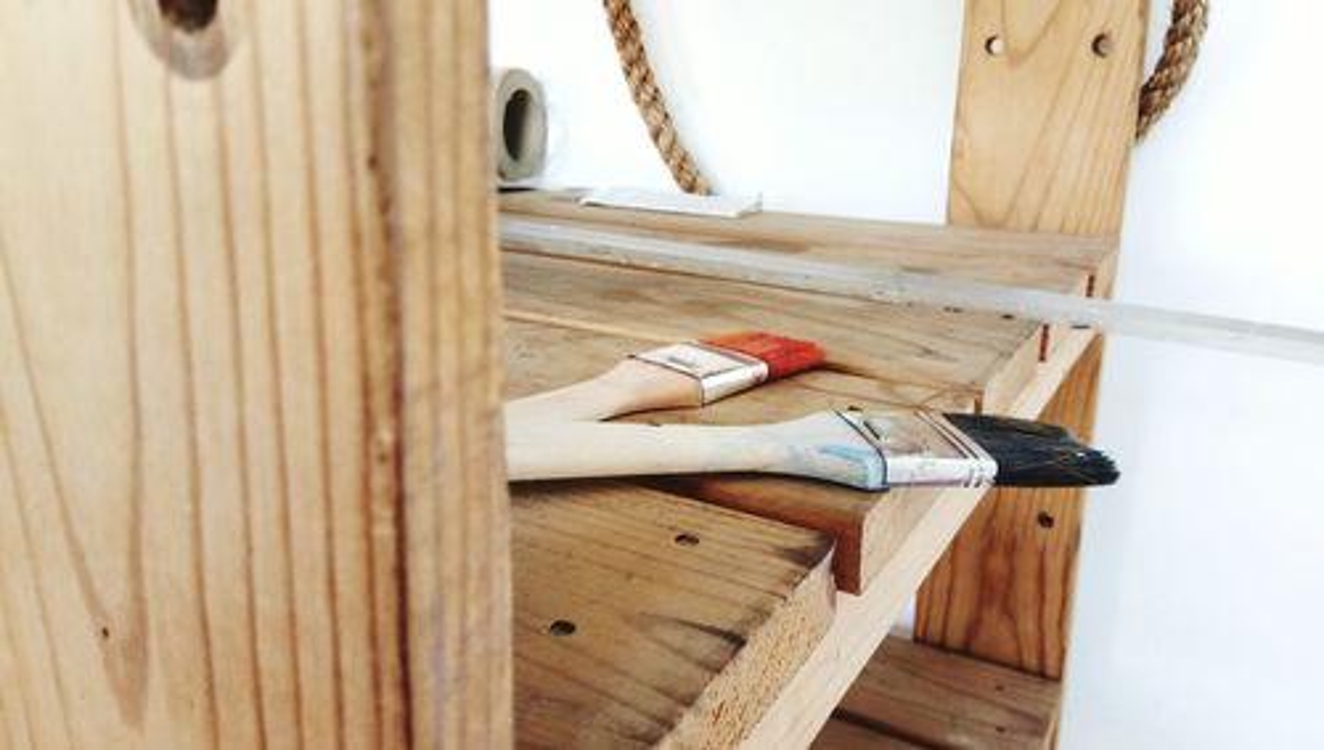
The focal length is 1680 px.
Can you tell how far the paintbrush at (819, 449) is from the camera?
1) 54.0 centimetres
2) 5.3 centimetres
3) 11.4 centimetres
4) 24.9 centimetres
1
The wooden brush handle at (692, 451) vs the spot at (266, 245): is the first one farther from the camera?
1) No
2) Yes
2
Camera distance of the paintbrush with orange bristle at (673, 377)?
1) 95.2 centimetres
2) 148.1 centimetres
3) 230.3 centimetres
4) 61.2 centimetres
4
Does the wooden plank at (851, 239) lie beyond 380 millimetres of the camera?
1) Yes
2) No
1
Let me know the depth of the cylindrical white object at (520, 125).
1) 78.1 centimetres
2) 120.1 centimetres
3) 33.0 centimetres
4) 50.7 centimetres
2
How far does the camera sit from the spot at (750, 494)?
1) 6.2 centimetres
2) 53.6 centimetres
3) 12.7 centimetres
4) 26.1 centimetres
2
